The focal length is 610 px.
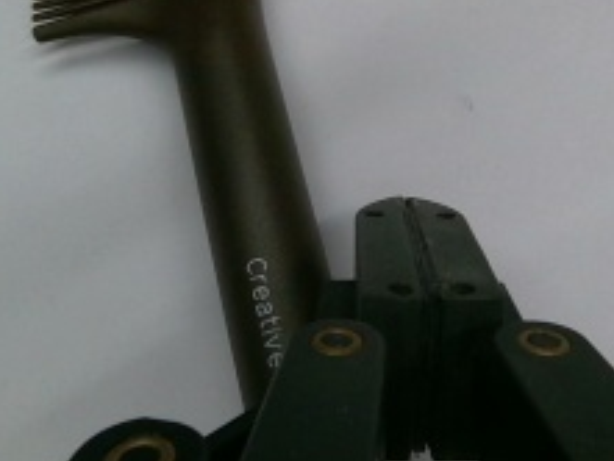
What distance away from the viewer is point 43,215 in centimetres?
12.0

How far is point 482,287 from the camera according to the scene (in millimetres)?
76

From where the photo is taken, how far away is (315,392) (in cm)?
6.2

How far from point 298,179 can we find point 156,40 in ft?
0.159

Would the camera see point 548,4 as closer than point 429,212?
No

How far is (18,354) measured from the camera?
0.369 ft

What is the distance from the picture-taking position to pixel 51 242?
0.389 ft

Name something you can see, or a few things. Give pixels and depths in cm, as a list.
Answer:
- thick handle [245, 179]: 9.6 cm

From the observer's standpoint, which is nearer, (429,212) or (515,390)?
(515,390)

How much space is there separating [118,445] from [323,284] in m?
0.038

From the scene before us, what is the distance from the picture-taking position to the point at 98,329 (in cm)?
11.3

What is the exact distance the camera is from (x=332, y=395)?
0.061m

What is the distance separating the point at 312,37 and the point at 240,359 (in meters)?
0.073

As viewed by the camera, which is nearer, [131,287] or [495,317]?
[495,317]

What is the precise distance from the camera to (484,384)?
7.2 centimetres

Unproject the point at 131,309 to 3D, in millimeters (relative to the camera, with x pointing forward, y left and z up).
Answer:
(114, 32, -15)

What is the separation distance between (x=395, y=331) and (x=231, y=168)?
39 mm

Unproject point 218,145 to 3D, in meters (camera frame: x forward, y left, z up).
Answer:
(0.099, 0.014, 0.014)
